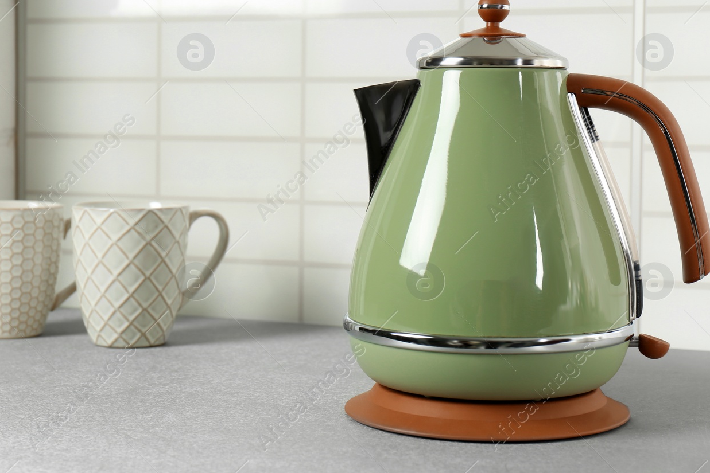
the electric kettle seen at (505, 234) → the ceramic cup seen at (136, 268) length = 0.35 metres.
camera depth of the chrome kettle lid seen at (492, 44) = 0.83 metres.
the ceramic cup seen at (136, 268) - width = 0.12 metres.
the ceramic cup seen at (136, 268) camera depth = 1.03 metres.
